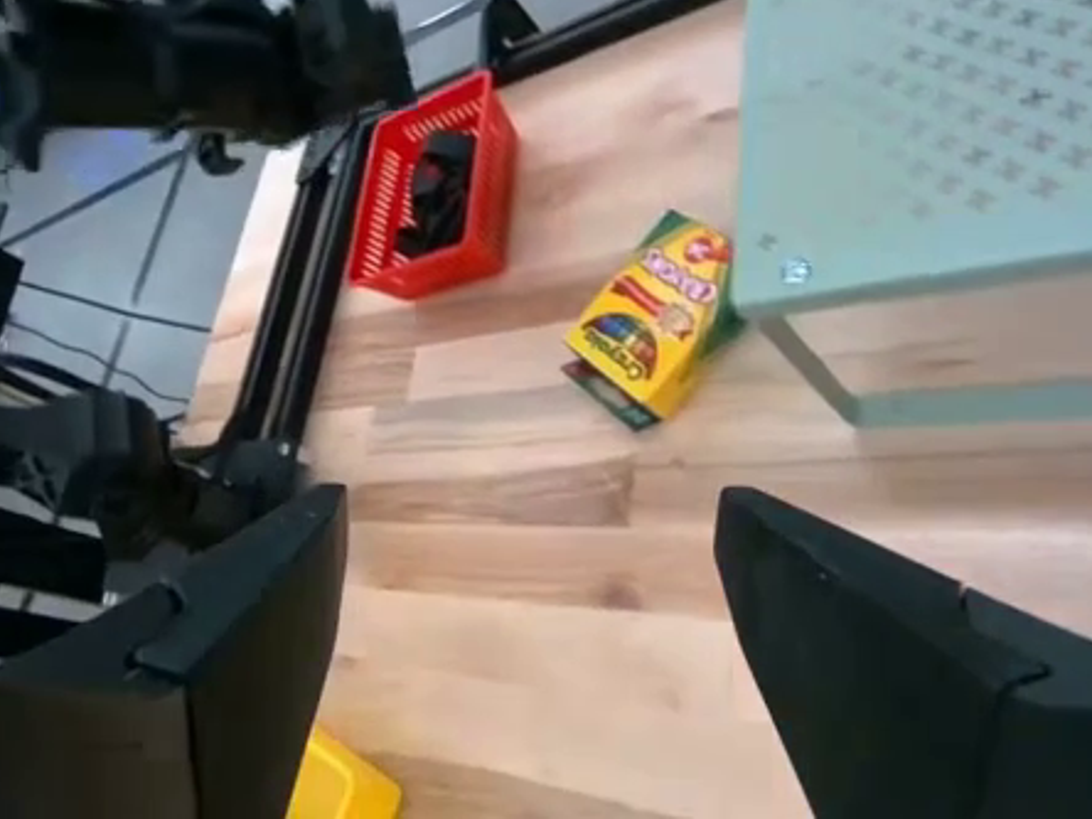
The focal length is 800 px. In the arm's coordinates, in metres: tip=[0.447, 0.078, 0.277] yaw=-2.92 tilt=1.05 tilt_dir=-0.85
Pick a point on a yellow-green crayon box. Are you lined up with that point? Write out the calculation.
Yellow-green crayon box: pixel (657, 325)
Where the gripper would land if lowered straight down: (972, 714)
Error right in the picture ~ -0.090 m
Error up in the picture ~ 0.200 m
Picture right, in the arm's axes = (cos(yaw), sin(yaw)) = (cos(-2.92), sin(-2.92)) = (-0.976, -0.220)
Picture up, in the arm's axes = (-sin(yaw), cos(yaw)) = (0.220, -0.976)
Move = error right * picture right + error up * picture up = -0.090 * (-0.976, -0.220) + 0.200 * (0.220, -0.976) = (0.132, -0.175) m
New position = tip + move = (0.447, 0.078) + (0.132, -0.175) = (0.579, -0.097) m
Length of the move = sqrt(0.132**2 + (-0.175)**2) = 0.219 m
Lined up (within 0.02 m)? 0.219 >= 0.02, so no
